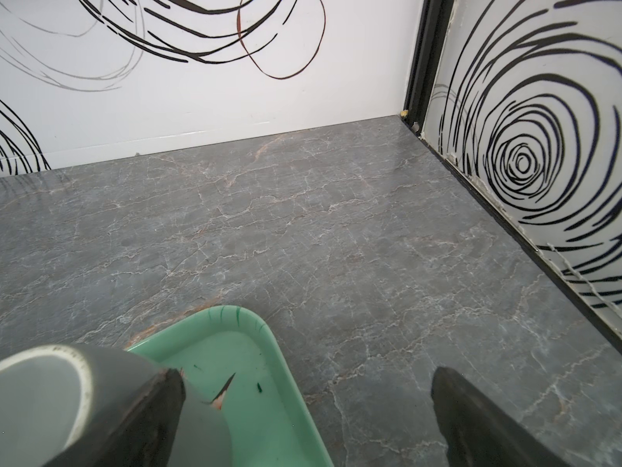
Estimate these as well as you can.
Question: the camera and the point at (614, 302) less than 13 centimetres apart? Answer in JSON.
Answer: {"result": false}

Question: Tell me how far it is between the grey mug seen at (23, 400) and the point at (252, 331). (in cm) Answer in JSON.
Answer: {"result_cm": 11.5}

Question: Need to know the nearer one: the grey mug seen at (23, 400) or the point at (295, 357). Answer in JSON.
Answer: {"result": "grey mug seen at (23, 400)"}

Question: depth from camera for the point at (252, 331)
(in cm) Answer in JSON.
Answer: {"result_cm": 18.6}

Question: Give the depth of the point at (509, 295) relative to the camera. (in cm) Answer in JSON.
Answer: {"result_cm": 20.8}

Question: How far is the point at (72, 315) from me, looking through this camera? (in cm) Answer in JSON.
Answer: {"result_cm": 21.4}

